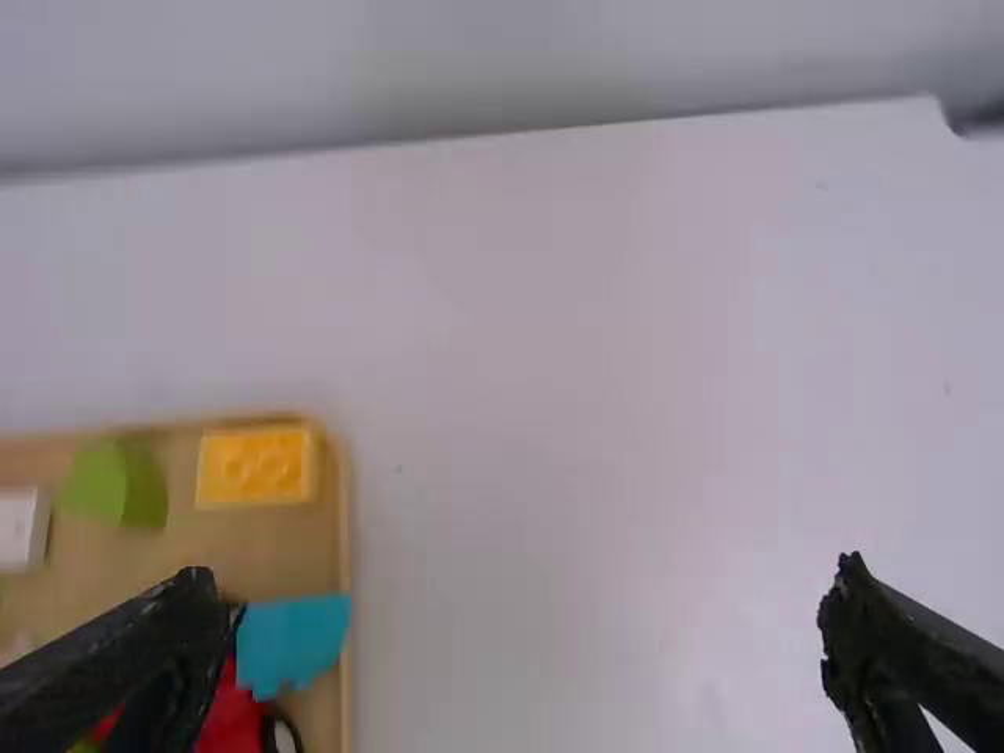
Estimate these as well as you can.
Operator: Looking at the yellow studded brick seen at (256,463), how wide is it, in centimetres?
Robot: 3.6
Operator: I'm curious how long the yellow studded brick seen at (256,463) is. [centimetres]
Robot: 5.4
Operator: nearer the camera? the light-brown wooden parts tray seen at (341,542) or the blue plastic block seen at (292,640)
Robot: blue plastic block
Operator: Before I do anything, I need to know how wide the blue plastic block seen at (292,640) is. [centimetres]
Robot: 4.1
